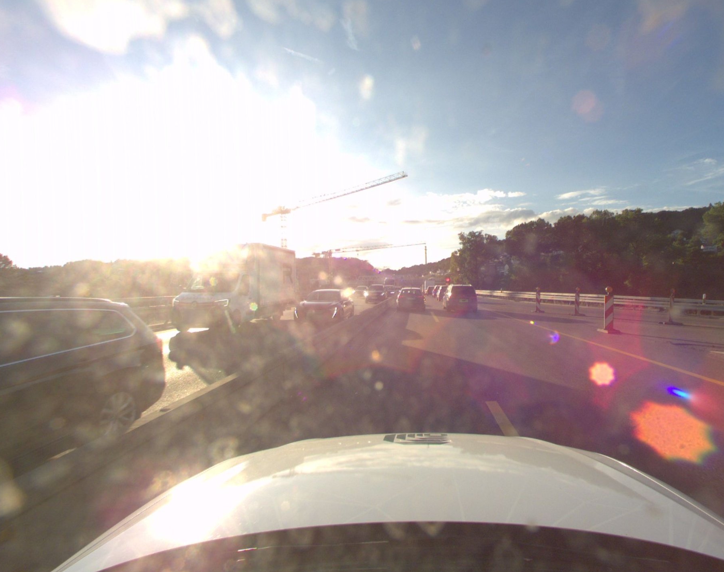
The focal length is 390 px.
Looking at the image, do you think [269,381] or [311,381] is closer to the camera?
[269,381]

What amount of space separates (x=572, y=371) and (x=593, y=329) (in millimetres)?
7412

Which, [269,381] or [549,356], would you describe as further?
[549,356]

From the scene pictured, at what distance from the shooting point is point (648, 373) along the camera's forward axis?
5939 millimetres

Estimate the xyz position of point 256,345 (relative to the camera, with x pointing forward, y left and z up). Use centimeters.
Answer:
(1066, 272, -154)

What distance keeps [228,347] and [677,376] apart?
379 inches

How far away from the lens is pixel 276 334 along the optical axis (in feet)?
43.0

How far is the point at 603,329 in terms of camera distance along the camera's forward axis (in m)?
11.8

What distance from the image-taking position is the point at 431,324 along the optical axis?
15072mm

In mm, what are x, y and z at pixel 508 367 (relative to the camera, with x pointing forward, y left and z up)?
(6904, -2704, -1483)

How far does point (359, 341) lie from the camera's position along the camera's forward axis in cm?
1099

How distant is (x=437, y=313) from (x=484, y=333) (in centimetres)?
915

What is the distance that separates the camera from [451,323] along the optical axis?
1526cm

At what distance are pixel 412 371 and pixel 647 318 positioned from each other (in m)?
15.8

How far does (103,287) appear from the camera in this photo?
2853 cm

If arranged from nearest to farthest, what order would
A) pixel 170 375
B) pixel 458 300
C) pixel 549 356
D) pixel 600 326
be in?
pixel 170 375, pixel 549 356, pixel 600 326, pixel 458 300

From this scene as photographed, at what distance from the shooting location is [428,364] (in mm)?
7433

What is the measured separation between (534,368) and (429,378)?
2.01m

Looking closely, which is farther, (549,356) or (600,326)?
(600,326)

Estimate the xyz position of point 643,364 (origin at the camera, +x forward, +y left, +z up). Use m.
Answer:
(6.68, -5.25, -1.44)

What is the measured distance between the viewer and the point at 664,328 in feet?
40.3

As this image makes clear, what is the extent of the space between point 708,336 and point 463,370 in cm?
898

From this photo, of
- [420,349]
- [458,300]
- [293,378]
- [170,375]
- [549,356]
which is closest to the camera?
[170,375]
